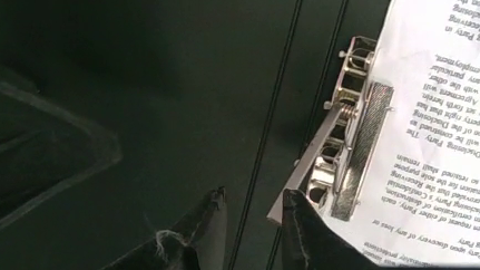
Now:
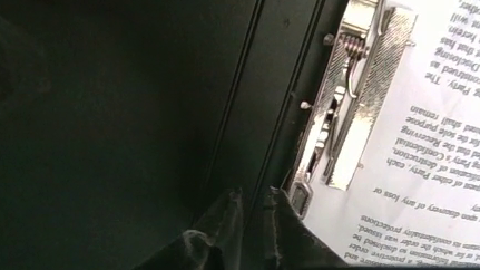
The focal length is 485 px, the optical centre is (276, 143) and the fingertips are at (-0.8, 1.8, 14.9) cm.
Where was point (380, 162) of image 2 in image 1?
[375, 199]
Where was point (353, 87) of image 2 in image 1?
[349, 141]
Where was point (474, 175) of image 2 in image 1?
[457, 213]
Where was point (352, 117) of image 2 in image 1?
[350, 164]
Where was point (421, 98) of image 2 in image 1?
[404, 149]
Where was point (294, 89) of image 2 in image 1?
[305, 142]
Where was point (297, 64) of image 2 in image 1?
[308, 124]
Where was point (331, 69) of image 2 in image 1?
[331, 127]
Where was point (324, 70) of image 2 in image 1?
[326, 128]
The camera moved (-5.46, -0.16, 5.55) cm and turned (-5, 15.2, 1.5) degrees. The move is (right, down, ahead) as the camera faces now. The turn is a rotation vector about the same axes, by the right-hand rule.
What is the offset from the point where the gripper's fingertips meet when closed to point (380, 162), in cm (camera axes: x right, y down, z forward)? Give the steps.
In image 1: (375, 199)
Lens distortion: small
Corrected for the turn = (375, 199) rotated by (5, -15.2, -1.5) degrees = (246, 155)
Disparity in x = 246 - 380 = -134 px
Pixels from centre = 246 - 276 = -30 px
Depth = (focal length * move right - pixels from centre * move ahead) / disparity = (485 * (-5.46) - (-30) * 5.55) / (-134) = (-2648.1 - (-166.5)) / (-134) = -2481.6 / (-134) = 18.5 cm
Right of the camera = (x - centre x) * depth / focal length = (380 - 276) * 18.5 / 485 = 4.0 cm
Down from the camera = (y - centre y) * depth / focal length = (162 - 143) * 18.5 / 485 = 0.7 cm
From the fingertips = (right, down, depth) - fingertips = (4.0, 0.7, 18.5) - (-0.8, 1.8, 14.9) = (4.8, -1.1, 3.6) cm
Would the fingertips close on that exact spot? no
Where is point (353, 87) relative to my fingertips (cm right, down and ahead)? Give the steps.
In image 1: (349, 141)
Lens distortion: small
Corrected for the turn = (349, 141) rotated by (5, -15.2, -1.5) degrees = (219, 98)
Disparity in x = 219 - 353 = -134 px
Pixels from centre = 219 - 276 = -57 px
Depth = (focal length * move right - pixels from centre * move ahead) / disparity = (485 * (-5.46) - (-57) * 5.55) / (-134) = (-2648.1 - (-316.35)) / (-134) = -2331.75 / (-134) = 17.4 cm
Right of the camera = (x - centre x) * depth / focal length = (353 - 276) * 17.4 / 485 = 2.8 cm
Down from the camera = (y - centre y) * depth / focal length = (87 - 143) * 17.4 / 485 = -2.0 cm
From the fingertips = (right, down, depth) - fingertips = (2.8, -2.0, 17.4) - (-0.8, 1.8, 14.9) = (3.6, -3.8, 2.5) cm
Would the fingertips close on that exact spot? no
